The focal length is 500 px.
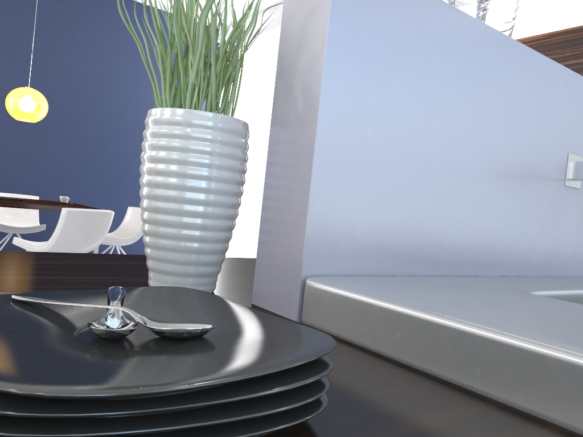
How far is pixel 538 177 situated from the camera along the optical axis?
906 millimetres

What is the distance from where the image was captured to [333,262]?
626 mm

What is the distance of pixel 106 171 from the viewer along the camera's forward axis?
6681mm

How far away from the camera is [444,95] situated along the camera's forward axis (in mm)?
729

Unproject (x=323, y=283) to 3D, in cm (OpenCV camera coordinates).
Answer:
(4, 7, 57)

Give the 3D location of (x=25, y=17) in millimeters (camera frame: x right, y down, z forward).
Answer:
(-3144, -2376, 5978)

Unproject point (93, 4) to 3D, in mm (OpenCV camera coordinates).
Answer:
(-2514, -2716, 6415)

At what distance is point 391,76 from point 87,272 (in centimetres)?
53

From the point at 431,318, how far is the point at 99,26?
7.04 metres

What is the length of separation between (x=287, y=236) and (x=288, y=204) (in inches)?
1.6

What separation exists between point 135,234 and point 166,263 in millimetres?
4879

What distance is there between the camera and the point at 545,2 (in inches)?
153

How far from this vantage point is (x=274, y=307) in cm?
64

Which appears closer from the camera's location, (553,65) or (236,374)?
(236,374)

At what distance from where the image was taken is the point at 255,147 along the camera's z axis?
23.1ft

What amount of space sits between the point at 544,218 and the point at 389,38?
1.63 feet

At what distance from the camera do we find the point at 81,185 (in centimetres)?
650

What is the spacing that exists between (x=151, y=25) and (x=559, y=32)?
5155 millimetres

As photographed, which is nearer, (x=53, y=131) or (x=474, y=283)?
(x=474, y=283)

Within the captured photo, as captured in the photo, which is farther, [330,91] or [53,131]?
[53,131]

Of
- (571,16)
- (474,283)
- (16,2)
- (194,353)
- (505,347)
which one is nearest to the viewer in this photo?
(194,353)

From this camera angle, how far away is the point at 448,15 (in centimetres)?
72

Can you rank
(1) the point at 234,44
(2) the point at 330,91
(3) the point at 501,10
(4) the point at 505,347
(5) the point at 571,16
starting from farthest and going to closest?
(5) the point at 571,16, (3) the point at 501,10, (1) the point at 234,44, (2) the point at 330,91, (4) the point at 505,347
